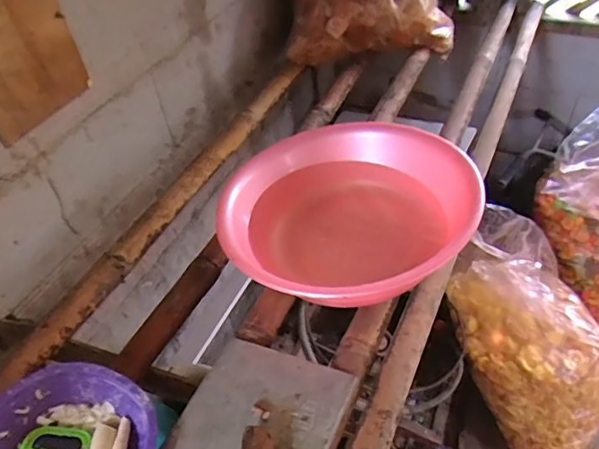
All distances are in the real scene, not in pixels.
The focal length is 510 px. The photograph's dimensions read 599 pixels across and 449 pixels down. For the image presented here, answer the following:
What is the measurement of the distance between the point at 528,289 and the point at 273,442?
32.86 inches

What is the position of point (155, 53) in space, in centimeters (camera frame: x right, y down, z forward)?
(-28.9, -34.1, 107.7)

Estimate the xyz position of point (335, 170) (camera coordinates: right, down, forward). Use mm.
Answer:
(67, -97, 940)

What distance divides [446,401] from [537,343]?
27.8cm

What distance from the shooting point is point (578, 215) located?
1.411 meters

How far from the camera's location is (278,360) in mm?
723

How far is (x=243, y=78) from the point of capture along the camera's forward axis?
1.400 meters

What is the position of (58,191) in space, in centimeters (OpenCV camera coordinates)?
(-42.2, -5.5, 92.9)

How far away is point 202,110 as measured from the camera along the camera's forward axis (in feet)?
4.154

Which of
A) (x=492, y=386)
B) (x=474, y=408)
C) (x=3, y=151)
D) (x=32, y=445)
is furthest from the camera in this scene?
(x=474, y=408)

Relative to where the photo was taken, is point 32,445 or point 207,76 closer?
point 32,445

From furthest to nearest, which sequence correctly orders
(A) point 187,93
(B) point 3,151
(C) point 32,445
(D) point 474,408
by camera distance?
(D) point 474,408
(A) point 187,93
(B) point 3,151
(C) point 32,445

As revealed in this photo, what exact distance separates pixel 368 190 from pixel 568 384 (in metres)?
0.793

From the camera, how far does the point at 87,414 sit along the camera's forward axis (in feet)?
2.274

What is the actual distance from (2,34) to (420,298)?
28.56 inches

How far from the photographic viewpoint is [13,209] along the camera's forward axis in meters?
0.865

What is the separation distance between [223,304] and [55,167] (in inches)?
25.77

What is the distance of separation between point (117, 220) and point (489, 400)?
1089mm

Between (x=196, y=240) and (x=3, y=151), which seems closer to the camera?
(x=3, y=151)

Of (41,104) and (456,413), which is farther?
(456,413)

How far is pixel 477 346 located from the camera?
1.348 meters

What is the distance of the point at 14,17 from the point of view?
2.565 ft

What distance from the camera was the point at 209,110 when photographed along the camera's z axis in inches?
50.80
